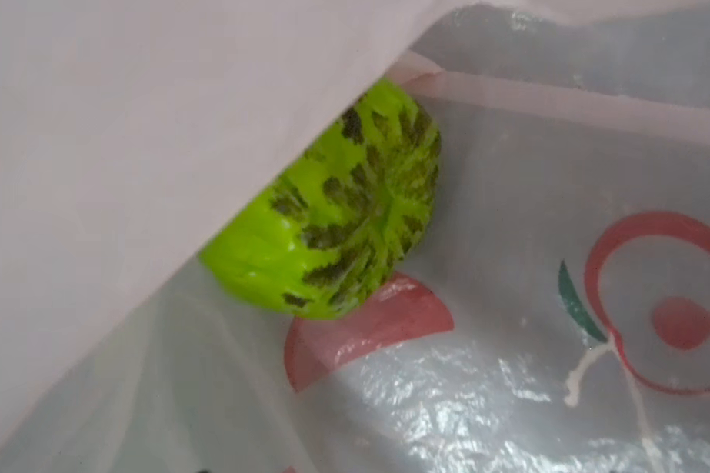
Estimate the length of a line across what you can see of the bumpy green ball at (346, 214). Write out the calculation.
Physical span: about 7.2 cm
Edges: (252, 305), (438, 127)
Apparent span = sqrt((438 - 252)^2 + (305 - 127)^2) = 257 px
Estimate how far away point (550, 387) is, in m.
0.153
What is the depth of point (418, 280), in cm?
17.0
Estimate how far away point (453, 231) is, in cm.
16.8
